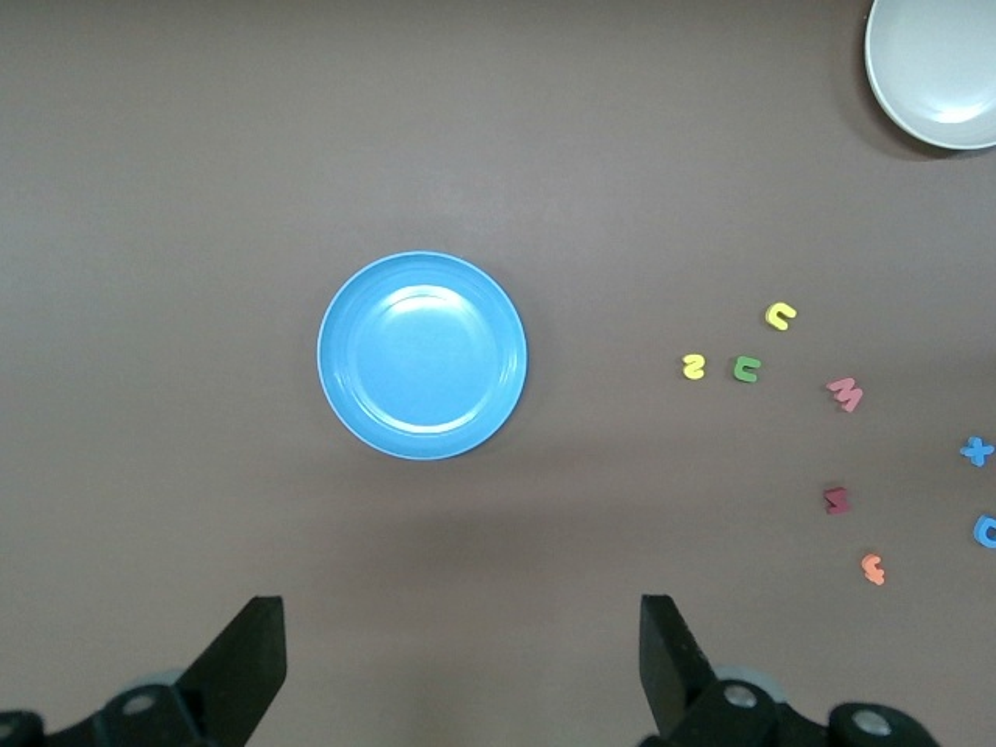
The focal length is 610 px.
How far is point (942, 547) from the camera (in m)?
0.625
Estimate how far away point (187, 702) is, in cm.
11.1
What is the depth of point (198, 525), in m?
0.610
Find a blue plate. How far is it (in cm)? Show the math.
Pixel: (420, 335)
Edge pixels: (348, 282), (495, 429)
Apparent size = sqrt((495 - 348)^2 + (429 - 282)^2) = 208 px
True size ≈ 19.7 cm
Depth = focal length * true size / apparent size = 610 * 19.7 / 208 = 57.8 cm
